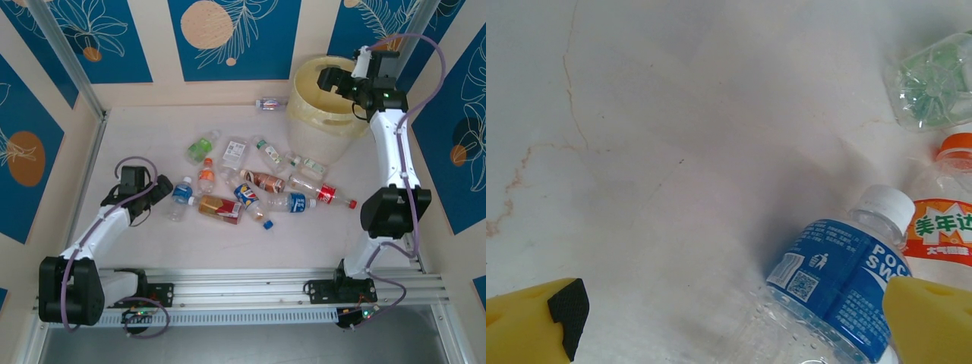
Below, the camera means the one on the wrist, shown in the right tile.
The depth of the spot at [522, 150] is 5 inches.
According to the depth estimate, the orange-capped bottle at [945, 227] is 7 inches from the camera.
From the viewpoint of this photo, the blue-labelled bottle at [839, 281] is 5 inches away.
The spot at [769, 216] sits 7 inches from the camera.
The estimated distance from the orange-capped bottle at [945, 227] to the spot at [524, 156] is 9 inches.
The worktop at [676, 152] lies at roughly 7 inches from the camera.
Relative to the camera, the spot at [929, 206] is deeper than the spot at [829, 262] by 2 inches.
